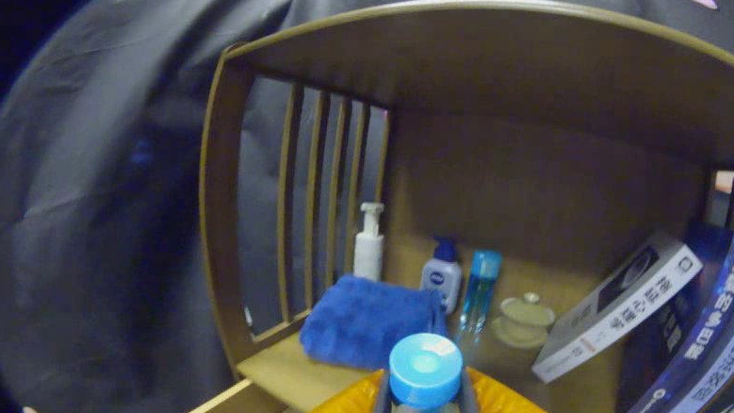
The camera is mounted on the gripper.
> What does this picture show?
A gripper holds an object with a light blue round top in front of a wooden shelf with a blue cloth, bottles, a small lidded cup and some books.
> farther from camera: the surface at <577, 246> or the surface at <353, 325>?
surface at <577, 246>
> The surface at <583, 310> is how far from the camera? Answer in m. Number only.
0.308
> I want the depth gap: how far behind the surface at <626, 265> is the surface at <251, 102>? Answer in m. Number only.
0.350
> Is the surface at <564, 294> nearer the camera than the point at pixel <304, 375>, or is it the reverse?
point at pixel <304, 375>
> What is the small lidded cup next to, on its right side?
A leaning white book.
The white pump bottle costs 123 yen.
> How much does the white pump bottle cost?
The white pump bottle costs 123 yen.
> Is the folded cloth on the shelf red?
No, the folded cloth is blue.
